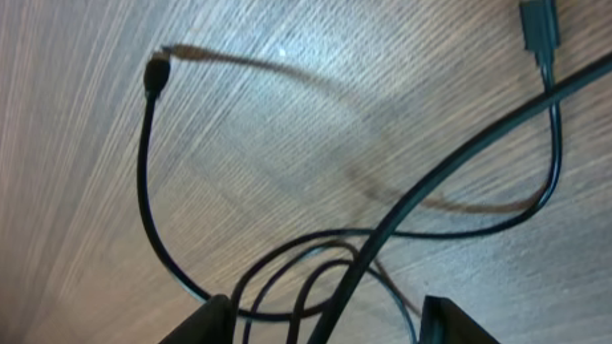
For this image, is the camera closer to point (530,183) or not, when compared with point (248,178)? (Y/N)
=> Y
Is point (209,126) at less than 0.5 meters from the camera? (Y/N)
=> Y
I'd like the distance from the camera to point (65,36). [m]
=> I'd say 0.231 meters.
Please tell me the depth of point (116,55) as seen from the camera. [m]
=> Around 0.223 meters.
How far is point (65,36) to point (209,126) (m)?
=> About 0.091 meters.
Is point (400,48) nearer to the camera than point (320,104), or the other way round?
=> It looks like point (400,48) is nearer.
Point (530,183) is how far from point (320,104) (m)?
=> I get 0.092 meters.
